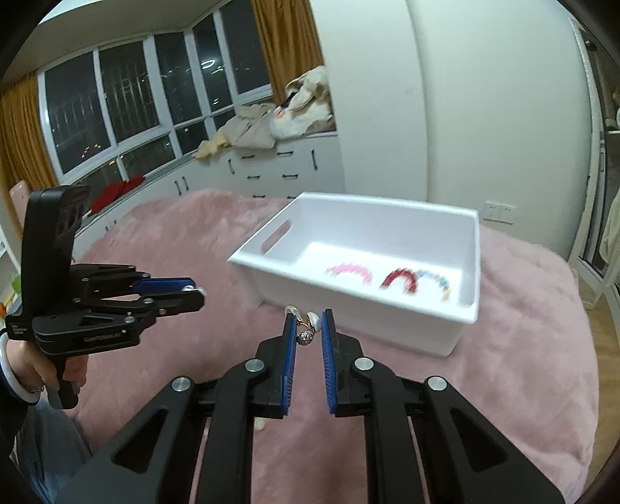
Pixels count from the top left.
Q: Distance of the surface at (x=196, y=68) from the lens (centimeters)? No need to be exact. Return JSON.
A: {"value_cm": 188}
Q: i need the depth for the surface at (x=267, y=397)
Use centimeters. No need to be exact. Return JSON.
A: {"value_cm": 6}
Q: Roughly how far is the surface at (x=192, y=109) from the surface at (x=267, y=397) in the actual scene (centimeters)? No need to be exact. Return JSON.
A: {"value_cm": 307}
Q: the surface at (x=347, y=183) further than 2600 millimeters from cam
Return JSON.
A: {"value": false}
